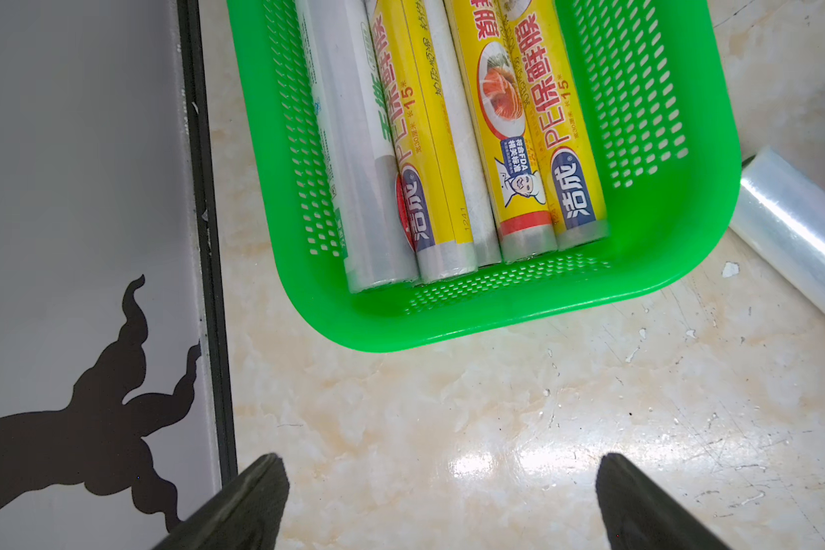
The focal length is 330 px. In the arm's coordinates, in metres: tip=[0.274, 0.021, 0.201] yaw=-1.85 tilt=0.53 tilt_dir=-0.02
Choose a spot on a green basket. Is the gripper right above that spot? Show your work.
Green basket: at (643, 50)
Going straight down, the gripper lands at: (470, 359)
Gap right in the picture ≈ 0.112 m
Gap up in the picture ≈ 0.189 m
Picture right, in the arm's axes = (cos(yaw), sin(yaw)) = (cos(-1.85), sin(-1.85)) = (-0.276, -0.961)
Picture up, in the arm's axes = (-sin(yaw), cos(yaw)) = (0.961, -0.276)
Move = gap right * picture right + gap up * picture up = 0.112 * (-0.276, -0.961) + 0.189 * (0.961, -0.276) = (0.151, -0.160) m
Goal = tip + move = (0.274, 0.021) + (0.151, -0.160) = (0.425, -0.139) m
Distance to move = sqrt(0.151^2 + (-0.160)^2) = 0.220 m
Lined up (within 0.02 m)? 0.220 >= 0.02, so no
